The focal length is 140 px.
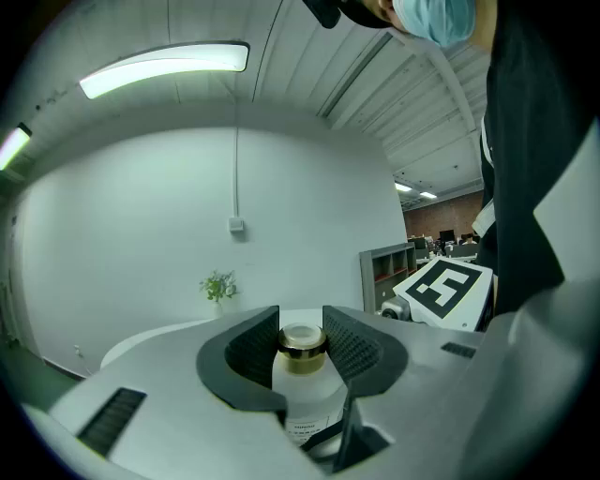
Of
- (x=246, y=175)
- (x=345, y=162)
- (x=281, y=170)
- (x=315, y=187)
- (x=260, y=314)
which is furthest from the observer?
(x=345, y=162)

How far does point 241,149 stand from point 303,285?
3.929ft

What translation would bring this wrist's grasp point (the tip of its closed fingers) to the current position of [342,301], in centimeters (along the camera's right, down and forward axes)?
(36.7, 50.4, 106.8)

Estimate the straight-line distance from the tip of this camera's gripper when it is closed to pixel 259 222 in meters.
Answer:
0.942

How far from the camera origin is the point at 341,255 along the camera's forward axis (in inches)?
48.54

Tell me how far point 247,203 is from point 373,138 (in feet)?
7.255

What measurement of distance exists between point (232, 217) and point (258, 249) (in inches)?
11.35

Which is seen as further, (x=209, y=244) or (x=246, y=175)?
(x=246, y=175)

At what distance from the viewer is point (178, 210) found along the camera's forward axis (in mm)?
773

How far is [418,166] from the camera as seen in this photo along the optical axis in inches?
102.43

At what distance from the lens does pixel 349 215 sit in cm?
132.9

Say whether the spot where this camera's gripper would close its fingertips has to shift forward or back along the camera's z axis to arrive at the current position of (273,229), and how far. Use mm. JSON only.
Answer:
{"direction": "forward", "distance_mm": 910}

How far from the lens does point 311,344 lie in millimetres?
92

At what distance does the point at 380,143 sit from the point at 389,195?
972 millimetres

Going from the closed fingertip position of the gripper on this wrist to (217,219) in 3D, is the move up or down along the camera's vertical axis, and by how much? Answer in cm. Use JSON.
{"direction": "up", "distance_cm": 18.4}

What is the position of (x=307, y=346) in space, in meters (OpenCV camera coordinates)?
(0.005, 0.080, 0.090)

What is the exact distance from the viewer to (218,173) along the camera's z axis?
35.71 inches

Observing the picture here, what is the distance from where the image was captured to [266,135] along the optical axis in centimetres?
109.6

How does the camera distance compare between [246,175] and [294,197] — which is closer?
[246,175]

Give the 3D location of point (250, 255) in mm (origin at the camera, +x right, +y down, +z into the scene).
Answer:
(-340, 112, 934)

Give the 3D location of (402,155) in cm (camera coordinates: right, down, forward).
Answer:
(206.5, -170.4, 225.5)

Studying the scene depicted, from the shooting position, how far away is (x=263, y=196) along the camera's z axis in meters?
1.020

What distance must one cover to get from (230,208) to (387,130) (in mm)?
2455

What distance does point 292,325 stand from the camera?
0.347ft

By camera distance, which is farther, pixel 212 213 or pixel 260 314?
pixel 212 213

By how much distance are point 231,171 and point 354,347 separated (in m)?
1.186

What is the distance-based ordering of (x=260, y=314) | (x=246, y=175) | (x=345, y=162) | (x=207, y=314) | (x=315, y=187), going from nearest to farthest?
1. (x=260, y=314)
2. (x=207, y=314)
3. (x=246, y=175)
4. (x=315, y=187)
5. (x=345, y=162)
